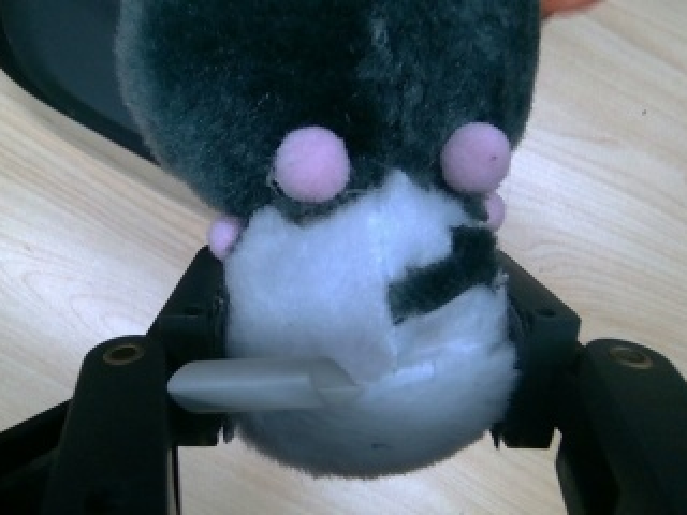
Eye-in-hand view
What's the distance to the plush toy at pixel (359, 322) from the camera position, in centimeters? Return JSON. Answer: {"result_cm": 6.1}
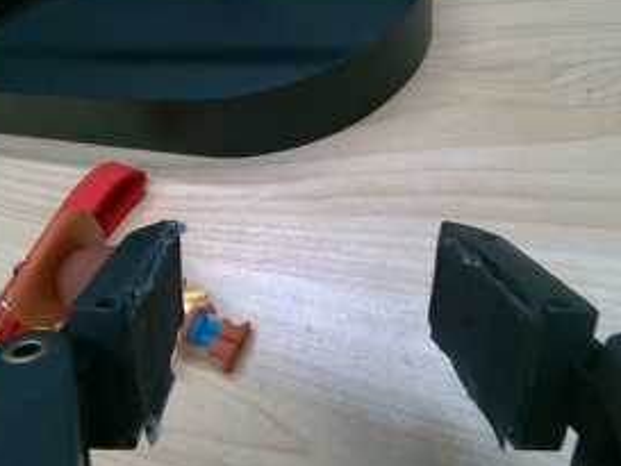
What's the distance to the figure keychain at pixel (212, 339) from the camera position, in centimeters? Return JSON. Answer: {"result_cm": 14.2}
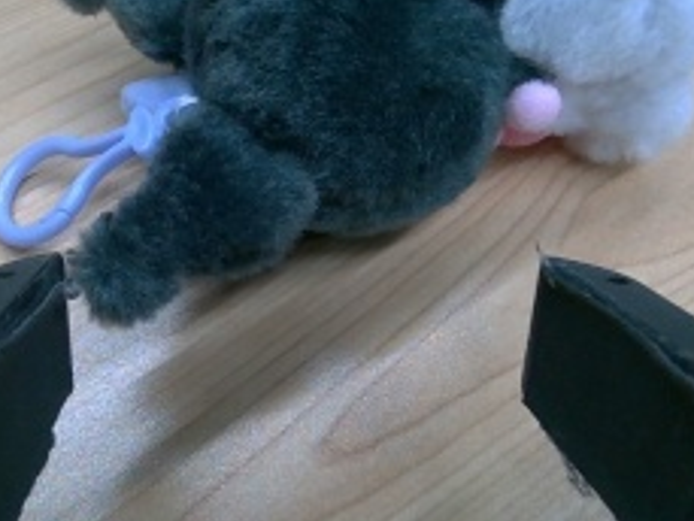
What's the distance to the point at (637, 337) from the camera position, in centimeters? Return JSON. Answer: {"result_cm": 7.7}
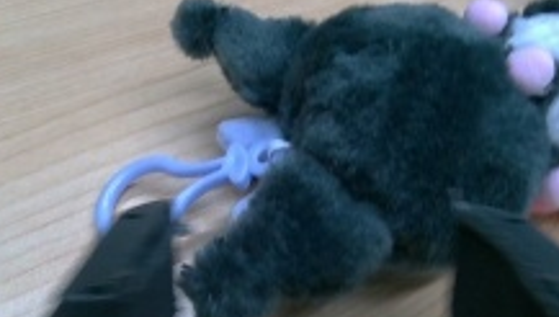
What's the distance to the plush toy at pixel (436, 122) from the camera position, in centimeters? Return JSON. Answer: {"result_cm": 11.3}
